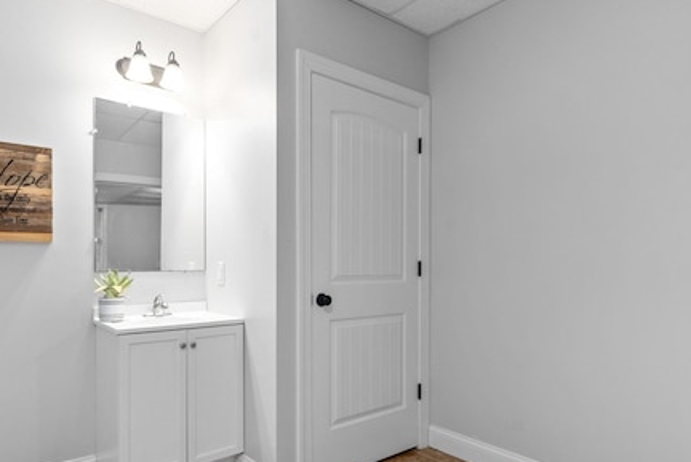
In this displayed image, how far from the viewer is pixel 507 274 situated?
2.62 meters

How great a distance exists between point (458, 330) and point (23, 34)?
2.87m

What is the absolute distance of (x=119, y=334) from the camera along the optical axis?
2034mm

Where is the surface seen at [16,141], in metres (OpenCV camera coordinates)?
(-1.65, -0.45, 2.22)

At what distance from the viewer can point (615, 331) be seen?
87.4 inches

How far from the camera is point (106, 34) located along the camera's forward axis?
8.38 ft

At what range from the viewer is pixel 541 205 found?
2.51 meters

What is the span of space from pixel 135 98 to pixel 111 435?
1.84 m

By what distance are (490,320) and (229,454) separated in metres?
1.63

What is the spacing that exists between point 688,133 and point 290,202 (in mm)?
1745

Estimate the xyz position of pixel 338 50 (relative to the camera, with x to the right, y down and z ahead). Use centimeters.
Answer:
(-5, -99, 261)

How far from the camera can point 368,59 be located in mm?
2760

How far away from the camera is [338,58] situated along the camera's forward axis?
2.61 m

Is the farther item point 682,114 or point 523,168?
point 523,168

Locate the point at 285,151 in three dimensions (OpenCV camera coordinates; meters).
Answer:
(-0.31, -0.40, 2.34)

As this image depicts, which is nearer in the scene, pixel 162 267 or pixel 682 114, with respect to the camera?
pixel 682 114

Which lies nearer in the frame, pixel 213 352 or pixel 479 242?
pixel 213 352

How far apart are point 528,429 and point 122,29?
3.15 meters

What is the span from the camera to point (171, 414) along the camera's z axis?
2167 mm

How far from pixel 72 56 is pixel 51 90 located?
227mm

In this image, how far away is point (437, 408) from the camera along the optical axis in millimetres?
2915
